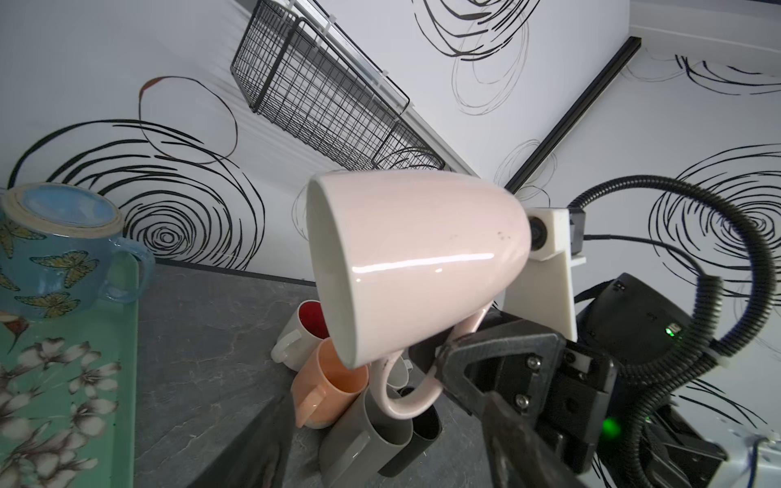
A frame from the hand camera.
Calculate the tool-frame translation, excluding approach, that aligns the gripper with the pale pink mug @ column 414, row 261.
1.0 centimetres to the right, 4.0 centimetres up
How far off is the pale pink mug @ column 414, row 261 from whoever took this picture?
~9.8 centimetres
